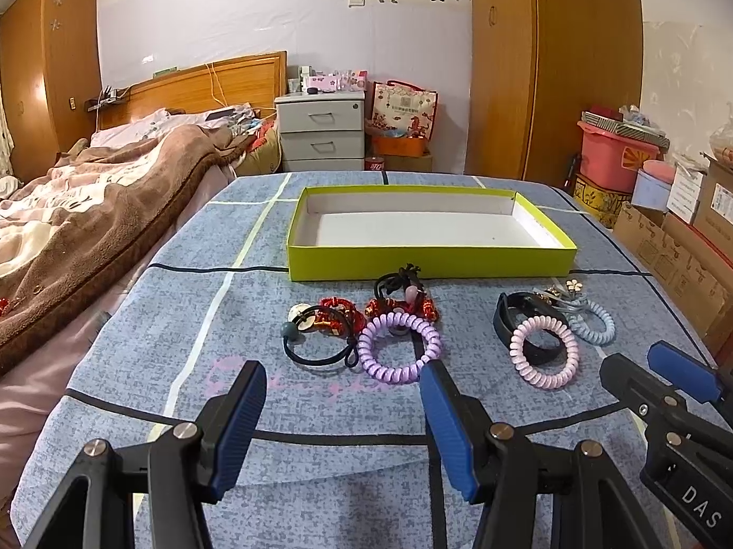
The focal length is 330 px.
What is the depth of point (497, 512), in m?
0.049
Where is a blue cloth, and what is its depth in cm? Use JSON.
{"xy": [315, 523], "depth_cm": 12.1}
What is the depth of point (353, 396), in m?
0.182
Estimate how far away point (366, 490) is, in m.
0.134
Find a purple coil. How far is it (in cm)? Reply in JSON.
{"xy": [392, 375], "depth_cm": 18.9}
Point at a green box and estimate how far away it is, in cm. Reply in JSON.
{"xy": [347, 232], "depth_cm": 34.8}
